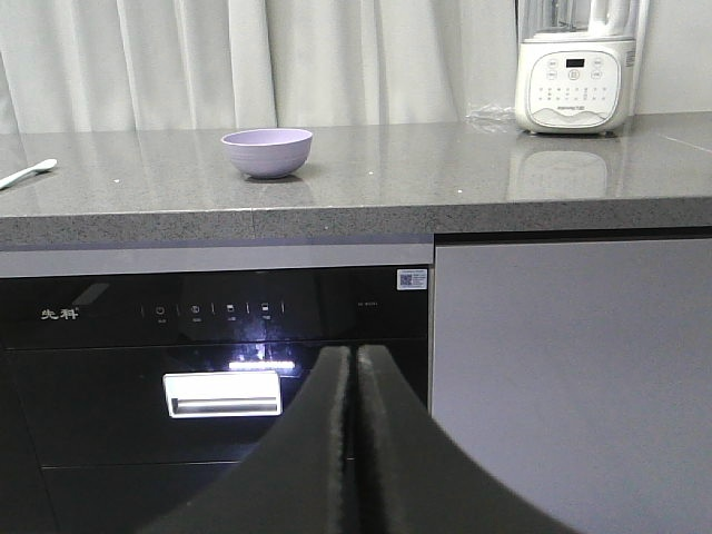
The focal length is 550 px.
Prompt: How far is the spot at pixel [456, 63] from me, looking through this camera? Report lengths in centimetres.
Response: Looks like 124.3 centimeters.

Prompt: How far off is the spot at pixel [369, 419] from whoever took this picture? Report lengths in centimetres.
Response: Roughly 9.2 centimeters from the viewpoint.

Prompt: I want to know how far the spot at pixel [498, 266] is from the camera. Report lengths in centimetres.
Response: It's about 71.6 centimeters away.

Prompt: the depth at the spot at pixel [169, 270]? Report lengths in centimetres.
Response: I'd estimate 72.7 centimeters.

